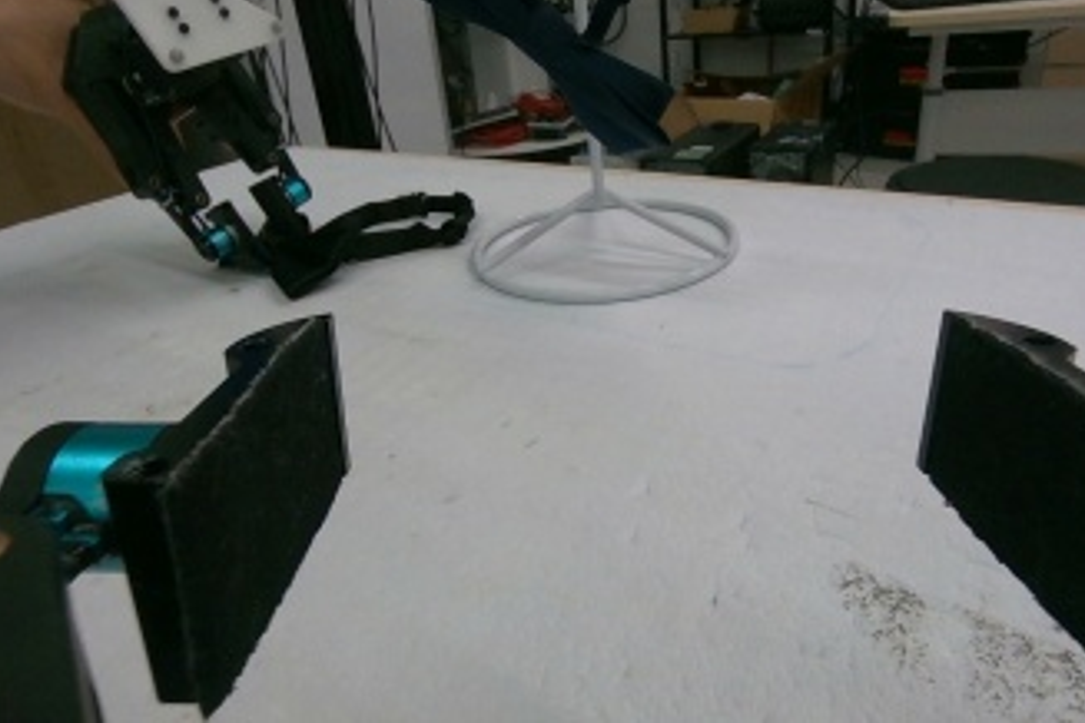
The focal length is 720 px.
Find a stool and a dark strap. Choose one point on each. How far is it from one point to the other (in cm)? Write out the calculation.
Stool: at (1033, 180), depth: about 105.9 cm
Dark strap: at (306, 253), depth: about 37.4 cm
Offset across the image: about 85.2 cm
Depth offset = 105.9 - 37.4 = 68.5 cm
Total distance = sqrt(offset across the image^2 + depth offset^2) = sqrt(85.2^2 + 68.5^2) = 109.3 cm
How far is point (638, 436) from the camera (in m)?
0.23
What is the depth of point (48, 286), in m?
0.41
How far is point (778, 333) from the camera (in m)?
0.28
